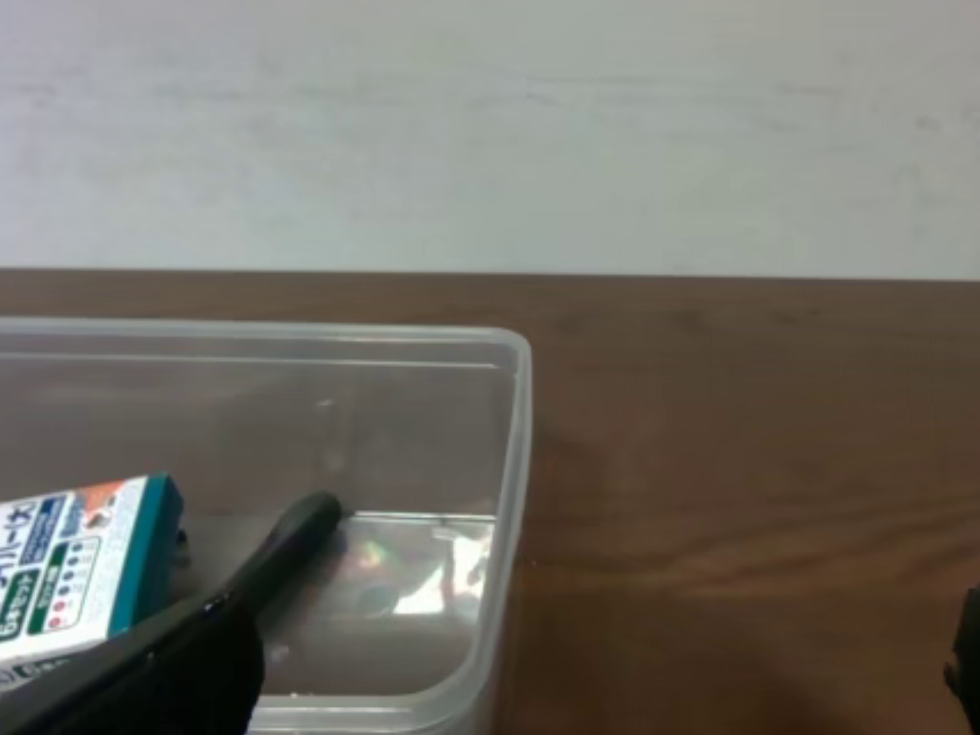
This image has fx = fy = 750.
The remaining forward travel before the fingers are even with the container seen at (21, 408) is 22 centimeters.
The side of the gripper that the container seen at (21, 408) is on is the left.
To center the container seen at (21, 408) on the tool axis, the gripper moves 26 centimeters left and 8 centimeters down.
